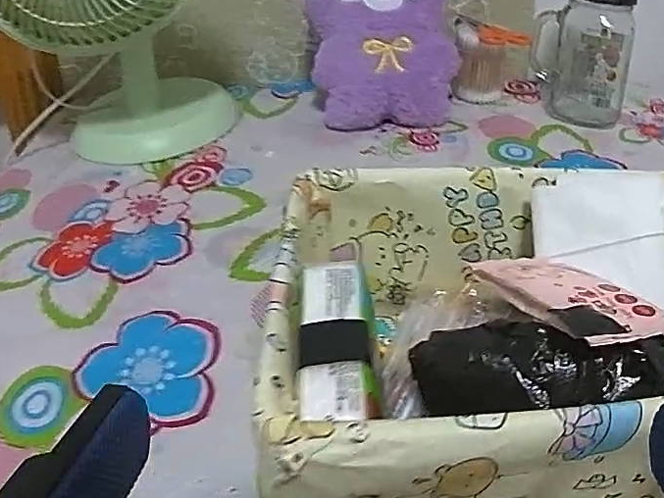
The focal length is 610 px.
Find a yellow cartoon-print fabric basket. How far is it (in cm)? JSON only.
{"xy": [529, 475], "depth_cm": 17.6}
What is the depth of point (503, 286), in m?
0.235
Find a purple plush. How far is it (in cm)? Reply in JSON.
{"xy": [382, 34], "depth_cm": 54.4}
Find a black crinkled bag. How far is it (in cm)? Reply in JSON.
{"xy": [538, 368], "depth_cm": 19.9}
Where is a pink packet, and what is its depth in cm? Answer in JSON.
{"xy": [578, 294], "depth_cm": 21.0}
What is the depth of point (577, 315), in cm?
19.5
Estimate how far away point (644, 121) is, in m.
0.616
